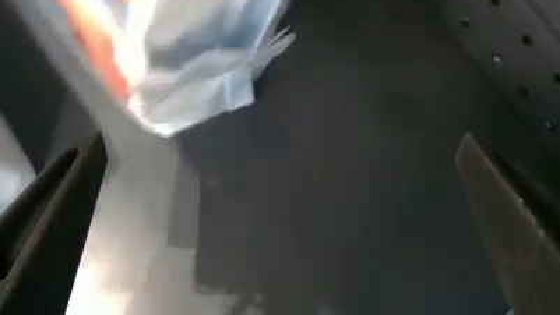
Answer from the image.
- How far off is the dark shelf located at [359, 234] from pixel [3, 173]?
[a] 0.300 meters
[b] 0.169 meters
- [b]
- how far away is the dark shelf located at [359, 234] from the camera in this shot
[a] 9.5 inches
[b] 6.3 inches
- [a]
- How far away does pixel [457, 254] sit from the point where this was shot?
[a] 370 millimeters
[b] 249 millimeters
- [b]
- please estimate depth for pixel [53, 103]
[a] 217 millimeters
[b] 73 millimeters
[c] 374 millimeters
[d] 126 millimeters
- [a]
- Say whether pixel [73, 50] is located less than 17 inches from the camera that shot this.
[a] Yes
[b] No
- [a]
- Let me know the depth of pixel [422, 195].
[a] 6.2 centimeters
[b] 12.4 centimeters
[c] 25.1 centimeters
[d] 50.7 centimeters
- [c]
